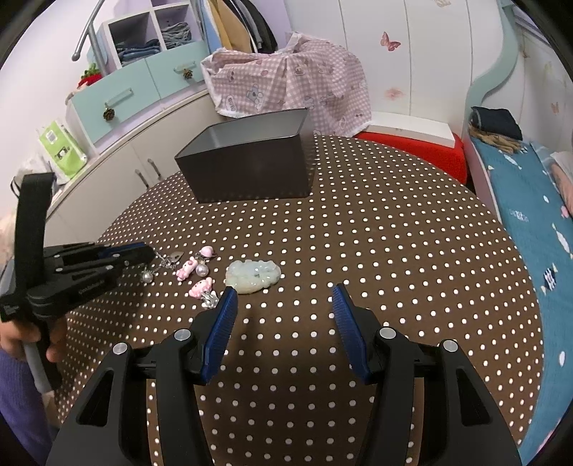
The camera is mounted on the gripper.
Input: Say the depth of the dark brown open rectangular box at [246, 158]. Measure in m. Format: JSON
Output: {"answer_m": 0.199}
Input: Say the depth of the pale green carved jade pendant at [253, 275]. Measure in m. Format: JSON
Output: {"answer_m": 0.164}
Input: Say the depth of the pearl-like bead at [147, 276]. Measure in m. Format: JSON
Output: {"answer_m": 0.190}
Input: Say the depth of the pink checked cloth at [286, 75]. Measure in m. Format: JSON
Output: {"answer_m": 0.641}
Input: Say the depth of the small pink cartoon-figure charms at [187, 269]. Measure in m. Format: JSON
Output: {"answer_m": 0.181}
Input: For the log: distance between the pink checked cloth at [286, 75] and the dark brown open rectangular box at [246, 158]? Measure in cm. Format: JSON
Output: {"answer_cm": 67.6}
